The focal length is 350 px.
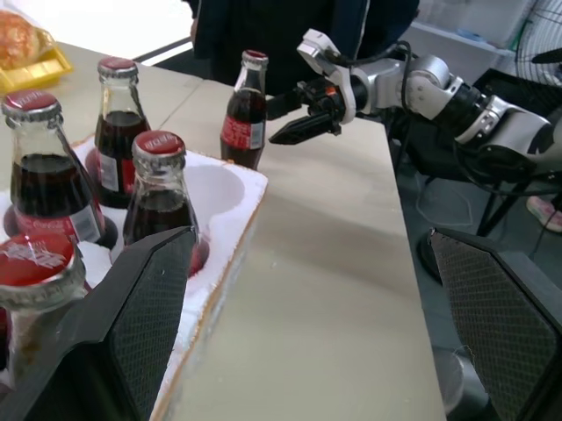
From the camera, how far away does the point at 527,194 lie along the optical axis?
1.287ft

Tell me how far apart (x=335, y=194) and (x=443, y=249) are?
40.9 centimetres

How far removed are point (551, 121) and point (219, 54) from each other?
743 millimetres

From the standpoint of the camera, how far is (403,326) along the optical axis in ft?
1.158

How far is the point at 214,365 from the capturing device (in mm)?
284

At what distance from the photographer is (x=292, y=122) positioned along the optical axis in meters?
0.412

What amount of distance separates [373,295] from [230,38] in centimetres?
74.1

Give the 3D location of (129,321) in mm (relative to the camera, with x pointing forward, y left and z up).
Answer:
(62, 27, -20)

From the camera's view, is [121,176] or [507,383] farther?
[121,176]

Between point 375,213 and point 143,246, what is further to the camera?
point 375,213

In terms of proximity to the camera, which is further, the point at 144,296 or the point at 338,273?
the point at 338,273

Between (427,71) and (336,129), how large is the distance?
0.392ft

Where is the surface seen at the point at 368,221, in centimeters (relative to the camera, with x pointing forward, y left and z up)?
(47.0, -11.9, -1.2)

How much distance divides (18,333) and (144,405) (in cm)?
9.7

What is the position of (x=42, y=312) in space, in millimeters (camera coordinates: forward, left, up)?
(124, 86, -37)

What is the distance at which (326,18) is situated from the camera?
810 millimetres

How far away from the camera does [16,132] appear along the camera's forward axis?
0.641 ft

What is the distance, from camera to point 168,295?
81 mm

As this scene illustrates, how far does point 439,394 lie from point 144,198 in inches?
11.79

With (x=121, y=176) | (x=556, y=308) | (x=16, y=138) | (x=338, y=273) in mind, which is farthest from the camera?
(x=338, y=273)

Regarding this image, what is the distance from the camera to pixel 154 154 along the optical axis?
186 mm

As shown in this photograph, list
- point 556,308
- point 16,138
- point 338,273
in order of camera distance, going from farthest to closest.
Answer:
point 338,273
point 16,138
point 556,308

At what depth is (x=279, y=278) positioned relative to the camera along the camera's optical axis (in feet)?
1.198
